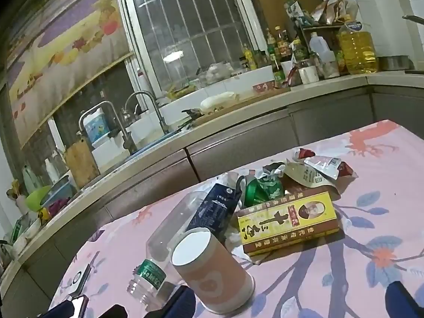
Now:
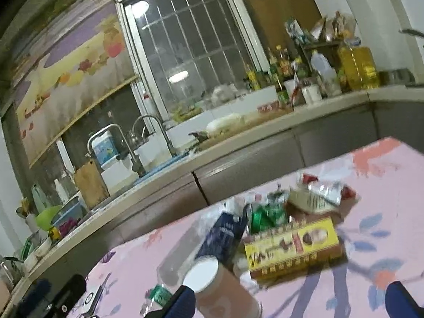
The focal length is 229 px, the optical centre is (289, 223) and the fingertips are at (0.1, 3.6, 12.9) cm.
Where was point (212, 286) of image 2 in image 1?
[203, 259]
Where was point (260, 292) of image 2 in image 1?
[253, 267]
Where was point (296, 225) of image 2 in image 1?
[292, 199]
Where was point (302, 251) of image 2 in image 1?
[298, 225]
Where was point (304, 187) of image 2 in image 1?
[300, 161]
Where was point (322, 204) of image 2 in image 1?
[318, 178]
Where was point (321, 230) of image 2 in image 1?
[318, 204]
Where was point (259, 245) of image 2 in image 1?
[253, 218]
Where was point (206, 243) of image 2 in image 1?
[198, 215]
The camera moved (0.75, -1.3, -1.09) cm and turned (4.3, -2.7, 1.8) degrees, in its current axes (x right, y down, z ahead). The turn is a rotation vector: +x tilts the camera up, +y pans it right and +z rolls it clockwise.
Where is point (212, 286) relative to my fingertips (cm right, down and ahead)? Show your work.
Match in image 1: (203, 259)
Lens distortion: small
With the camera's turn undone = (203, 259) rotated by (-4.3, 2.7, -1.8) degrees = (215, 279)
Shift in y = 279 - 286 = -7 px, too small to triangulate
Depth by eye ≈ 21.5 cm
Right of the camera ≈ -7.7 cm
Down from the camera ≈ 6.4 cm
Offset = (right, down, depth) - fingertips = (-7.7, 6.4, 21.5) - (0.1, 3.6, 12.9) = (-7.8, 2.8, 8.6) cm
Would the fingertips close on that exact spot? no
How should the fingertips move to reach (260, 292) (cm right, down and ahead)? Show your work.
Match in image 1: (253, 267)
Lens distortion: small
With the camera's turn undone = (253, 267) rotated by (-4.3, 2.7, -1.8) degrees = (265, 286)
Shift in y = 286 - 292 = -6 px, too small to triangulate
Depth by eye ≈ 29.1 cm
Right of the camera ≈ -3.8 cm
Down from the camera ≈ 9.2 cm
Offset = (right, down, depth) - fingertips = (-3.8, 9.2, 29.1) - (0.1, 3.6, 12.9) = (-3.9, 5.6, 16.2) cm
Would the fingertips close on that exact spot? no
